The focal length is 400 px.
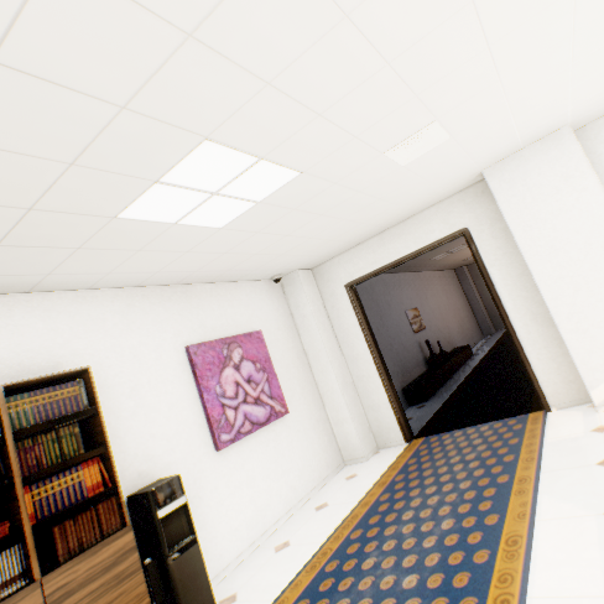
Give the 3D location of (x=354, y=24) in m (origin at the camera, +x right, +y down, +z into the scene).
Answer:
(0.25, -1.32, 1.78)

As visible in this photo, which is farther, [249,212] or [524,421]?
[524,421]

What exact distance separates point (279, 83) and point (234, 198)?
124cm

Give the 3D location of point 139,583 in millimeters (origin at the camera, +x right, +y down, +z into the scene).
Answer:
(-1153, 2009, 3110)

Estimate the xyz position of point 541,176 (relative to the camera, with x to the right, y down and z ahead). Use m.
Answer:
(2.73, -1.43, 4.22)

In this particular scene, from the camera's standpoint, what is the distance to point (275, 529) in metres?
4.69

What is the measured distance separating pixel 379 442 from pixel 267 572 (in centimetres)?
281

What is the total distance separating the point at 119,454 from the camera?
3729 millimetres

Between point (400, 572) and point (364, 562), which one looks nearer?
point (400, 572)

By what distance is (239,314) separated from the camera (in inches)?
216

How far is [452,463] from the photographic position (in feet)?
14.5

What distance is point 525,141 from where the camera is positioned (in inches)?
162

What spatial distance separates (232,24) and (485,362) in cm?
1003

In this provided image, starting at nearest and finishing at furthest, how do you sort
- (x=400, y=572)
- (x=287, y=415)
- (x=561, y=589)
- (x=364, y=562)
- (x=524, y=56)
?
1. (x=561, y=589)
2. (x=524, y=56)
3. (x=400, y=572)
4. (x=364, y=562)
5. (x=287, y=415)

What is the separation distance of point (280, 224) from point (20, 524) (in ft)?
9.82

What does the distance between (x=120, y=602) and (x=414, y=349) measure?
7.90 meters

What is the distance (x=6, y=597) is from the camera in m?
2.61

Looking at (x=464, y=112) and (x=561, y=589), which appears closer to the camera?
(x=561, y=589)

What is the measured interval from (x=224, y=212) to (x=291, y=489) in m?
3.57

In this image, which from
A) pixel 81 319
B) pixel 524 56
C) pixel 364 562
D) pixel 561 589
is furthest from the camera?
pixel 81 319

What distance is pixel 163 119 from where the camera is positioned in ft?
6.63

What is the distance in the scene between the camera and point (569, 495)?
2.93m

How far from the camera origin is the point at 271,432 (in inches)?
204
